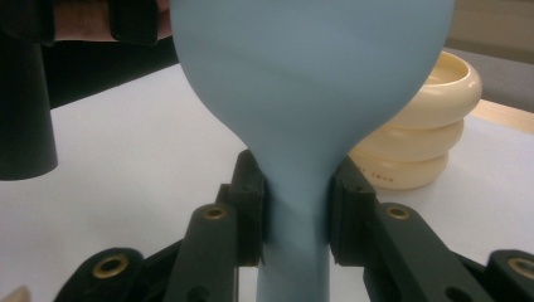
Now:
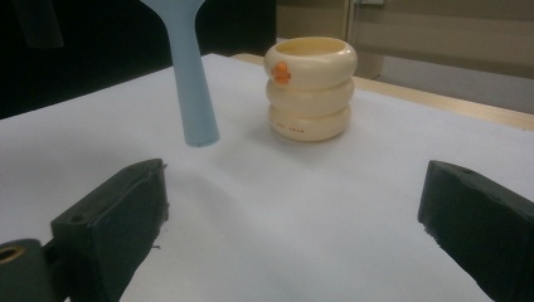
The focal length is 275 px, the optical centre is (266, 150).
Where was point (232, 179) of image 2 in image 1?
hidden
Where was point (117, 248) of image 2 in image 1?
on the gripper
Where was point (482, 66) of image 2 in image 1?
[518, 56]
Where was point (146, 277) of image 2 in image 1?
out of view
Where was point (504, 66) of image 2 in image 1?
out of view
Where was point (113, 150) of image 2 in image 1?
[133, 190]
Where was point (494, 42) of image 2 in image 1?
out of view
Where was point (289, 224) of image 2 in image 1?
out of view
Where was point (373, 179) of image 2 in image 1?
hidden
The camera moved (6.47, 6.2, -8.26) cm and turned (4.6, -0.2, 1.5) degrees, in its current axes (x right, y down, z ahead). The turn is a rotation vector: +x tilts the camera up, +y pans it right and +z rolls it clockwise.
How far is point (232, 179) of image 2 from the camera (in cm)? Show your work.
Match in image 1: hidden, so can't triangulate
Depth ≈ 28.0 cm
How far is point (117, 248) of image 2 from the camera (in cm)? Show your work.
Match in image 1: it moves with the camera, so can't triangulate
Depth ≈ 6.2 cm
